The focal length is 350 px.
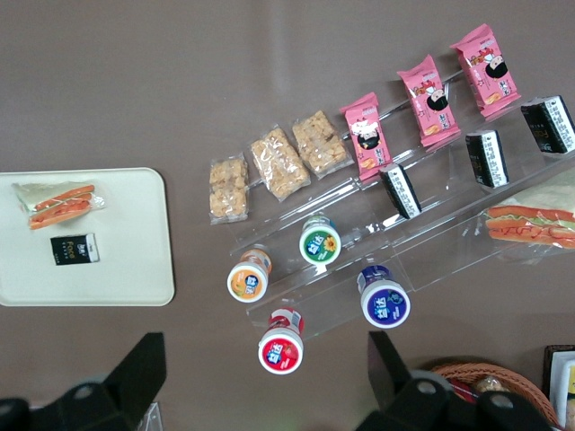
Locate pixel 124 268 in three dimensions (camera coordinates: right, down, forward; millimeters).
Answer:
(-322, 100, 665)

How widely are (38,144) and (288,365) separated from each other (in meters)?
0.61

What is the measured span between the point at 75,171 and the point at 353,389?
0.67 metres

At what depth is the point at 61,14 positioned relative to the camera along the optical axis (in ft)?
1.96

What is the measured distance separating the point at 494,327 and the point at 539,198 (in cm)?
32.4

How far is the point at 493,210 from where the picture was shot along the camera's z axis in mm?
440

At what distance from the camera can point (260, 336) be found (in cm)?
67.0

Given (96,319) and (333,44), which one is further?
(96,319)

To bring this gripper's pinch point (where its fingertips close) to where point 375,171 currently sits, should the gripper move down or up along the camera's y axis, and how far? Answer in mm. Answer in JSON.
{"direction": "up", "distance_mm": 123}

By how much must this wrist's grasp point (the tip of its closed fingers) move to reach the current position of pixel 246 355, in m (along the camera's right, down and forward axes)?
(-0.079, 0.221, 0.525)

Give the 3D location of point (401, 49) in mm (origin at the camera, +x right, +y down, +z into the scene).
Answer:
(180, -274, 566)

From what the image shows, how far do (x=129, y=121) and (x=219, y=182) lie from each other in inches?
8.10

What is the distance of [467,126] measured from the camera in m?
0.57

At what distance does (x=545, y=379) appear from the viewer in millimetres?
643

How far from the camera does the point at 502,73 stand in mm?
501

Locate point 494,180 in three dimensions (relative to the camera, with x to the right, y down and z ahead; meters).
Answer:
(0.269, -0.047, 0.456)

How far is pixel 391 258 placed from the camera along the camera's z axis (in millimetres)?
623

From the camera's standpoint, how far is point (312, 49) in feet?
1.89

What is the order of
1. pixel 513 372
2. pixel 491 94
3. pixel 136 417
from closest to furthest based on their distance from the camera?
pixel 136 417, pixel 491 94, pixel 513 372

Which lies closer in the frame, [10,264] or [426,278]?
[426,278]

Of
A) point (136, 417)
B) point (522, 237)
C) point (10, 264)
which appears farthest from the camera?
point (10, 264)

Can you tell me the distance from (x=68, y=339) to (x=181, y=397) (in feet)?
0.85

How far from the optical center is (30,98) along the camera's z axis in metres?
0.62

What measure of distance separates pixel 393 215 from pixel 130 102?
50.7cm

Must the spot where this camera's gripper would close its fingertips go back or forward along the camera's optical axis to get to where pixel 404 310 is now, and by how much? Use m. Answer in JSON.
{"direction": "forward", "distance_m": 0.245}

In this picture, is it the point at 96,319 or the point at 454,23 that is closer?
the point at 454,23

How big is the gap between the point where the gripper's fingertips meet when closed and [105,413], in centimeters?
8.0
